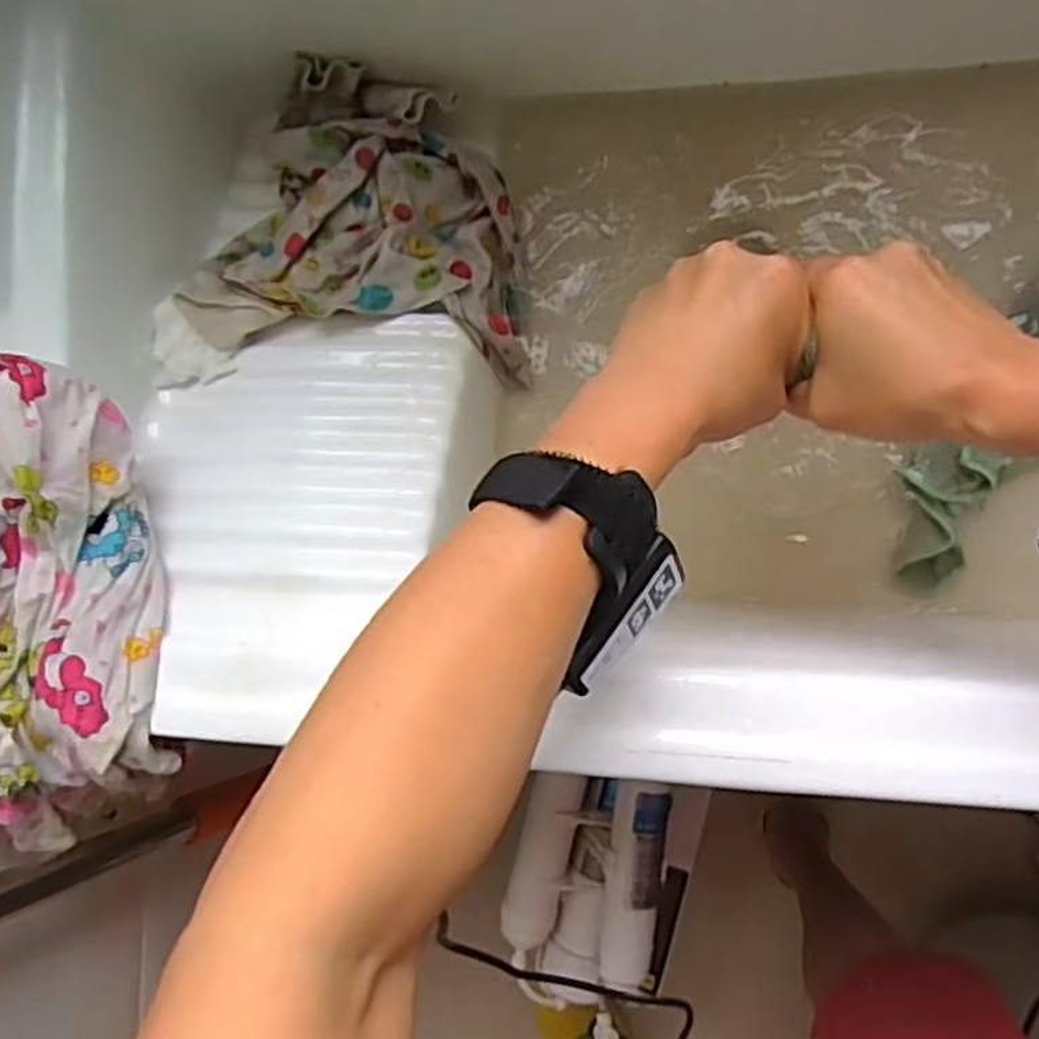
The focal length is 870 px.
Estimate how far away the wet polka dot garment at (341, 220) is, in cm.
55.8
